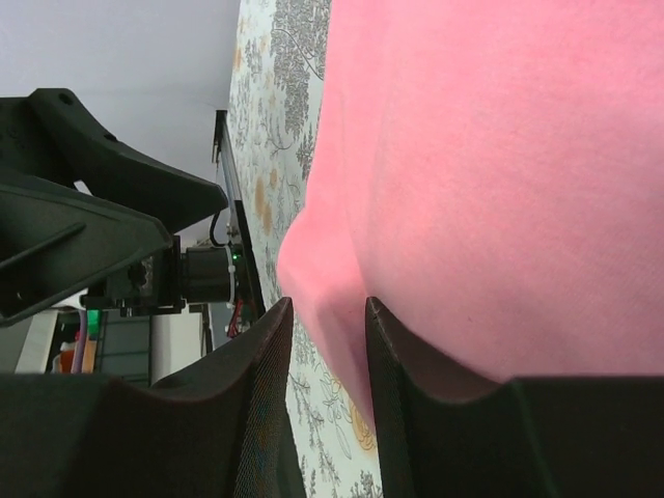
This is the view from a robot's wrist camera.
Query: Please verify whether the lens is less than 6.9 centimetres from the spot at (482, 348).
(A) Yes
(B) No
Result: B
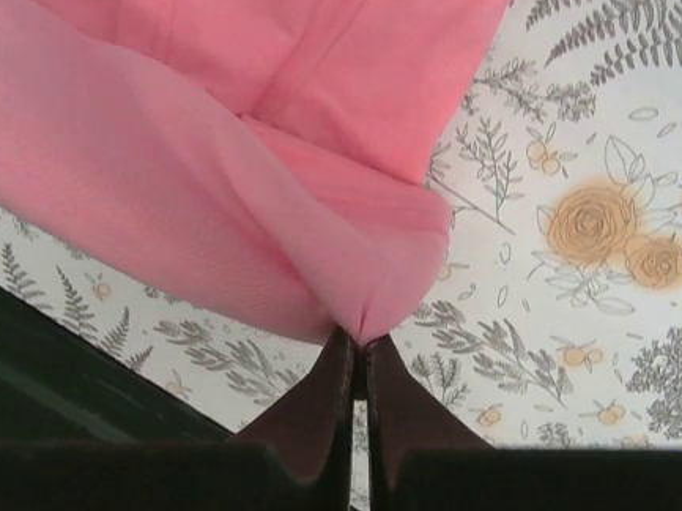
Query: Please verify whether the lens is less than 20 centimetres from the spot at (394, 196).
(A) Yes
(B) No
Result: B
